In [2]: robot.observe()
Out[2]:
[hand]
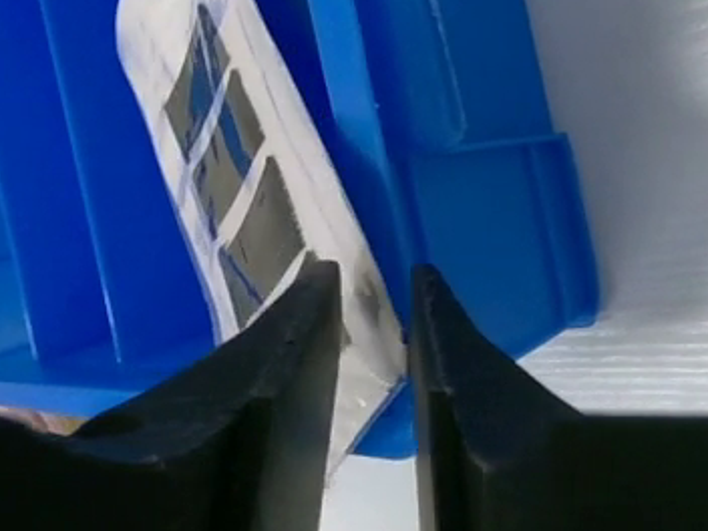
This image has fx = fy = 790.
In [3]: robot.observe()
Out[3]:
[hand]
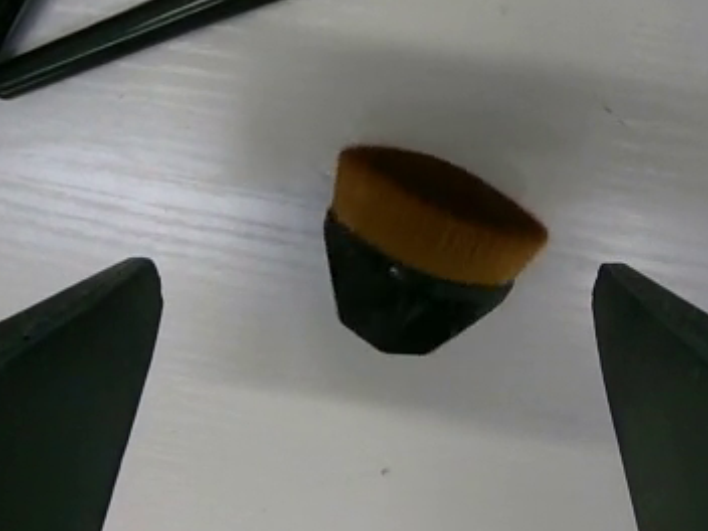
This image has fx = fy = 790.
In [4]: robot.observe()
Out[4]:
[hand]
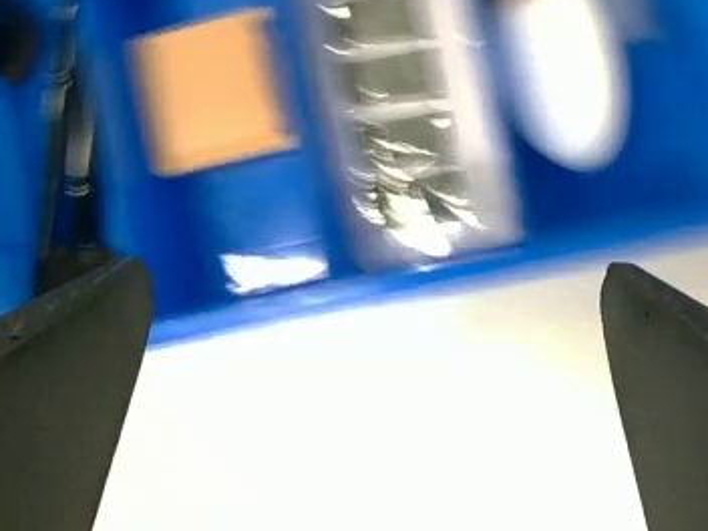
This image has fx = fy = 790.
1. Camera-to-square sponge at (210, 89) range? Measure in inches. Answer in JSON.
{"value_in": 14.1}
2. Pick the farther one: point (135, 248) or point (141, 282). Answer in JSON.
{"value": "point (135, 248)"}
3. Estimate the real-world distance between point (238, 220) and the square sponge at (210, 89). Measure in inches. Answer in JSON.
{"value_in": 2.6}
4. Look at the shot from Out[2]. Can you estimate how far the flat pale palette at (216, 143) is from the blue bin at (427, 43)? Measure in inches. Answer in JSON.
{"value_in": 2.6}
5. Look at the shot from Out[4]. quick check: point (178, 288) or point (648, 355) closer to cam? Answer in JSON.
{"value": "point (648, 355)"}
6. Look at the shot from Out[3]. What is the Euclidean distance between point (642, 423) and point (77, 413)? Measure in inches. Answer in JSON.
{"value_in": 3.3}
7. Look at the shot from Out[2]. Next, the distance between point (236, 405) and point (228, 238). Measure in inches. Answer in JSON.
{"value_in": 5.0}
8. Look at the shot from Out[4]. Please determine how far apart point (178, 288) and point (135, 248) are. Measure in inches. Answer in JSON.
{"value_in": 1.3}
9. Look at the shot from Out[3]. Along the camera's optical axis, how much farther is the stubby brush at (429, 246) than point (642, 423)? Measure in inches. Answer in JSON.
{"value_in": 1.5}
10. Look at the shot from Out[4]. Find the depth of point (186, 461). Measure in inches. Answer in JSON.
{"value_in": 15.9}
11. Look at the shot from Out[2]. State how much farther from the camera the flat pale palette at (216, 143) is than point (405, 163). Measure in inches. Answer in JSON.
{"value_in": 1.6}
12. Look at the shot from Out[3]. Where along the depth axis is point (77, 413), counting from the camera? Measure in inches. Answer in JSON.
{"value_in": 4.7}
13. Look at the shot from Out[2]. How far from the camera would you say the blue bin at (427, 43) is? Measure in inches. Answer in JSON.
{"value_in": 6.4}
